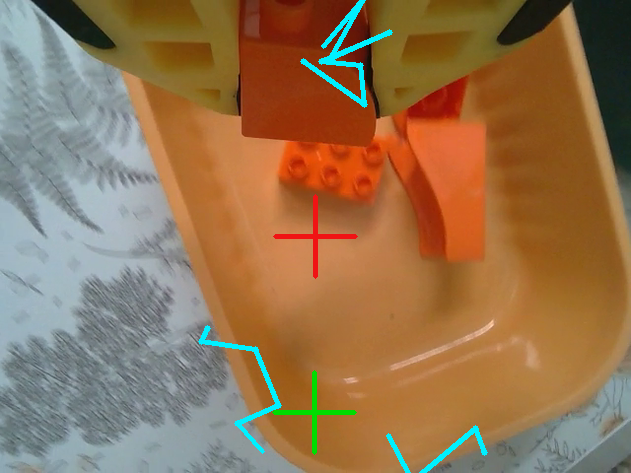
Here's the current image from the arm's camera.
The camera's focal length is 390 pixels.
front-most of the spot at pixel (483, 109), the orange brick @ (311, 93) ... The orange brick @ (311, 93).
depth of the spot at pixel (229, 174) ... 7.7in.
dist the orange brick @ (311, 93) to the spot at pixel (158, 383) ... 7.5in.
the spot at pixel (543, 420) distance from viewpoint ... 6.1in.
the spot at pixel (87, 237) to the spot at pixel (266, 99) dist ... 6.6in.
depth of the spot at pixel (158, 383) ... 8.1in.
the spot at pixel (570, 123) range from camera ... 6.0in.
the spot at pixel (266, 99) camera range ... 2.8in.
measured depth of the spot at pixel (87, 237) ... 7.8in.
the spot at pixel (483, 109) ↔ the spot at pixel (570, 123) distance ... 1.8in.
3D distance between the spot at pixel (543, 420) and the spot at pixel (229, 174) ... 7.0in.
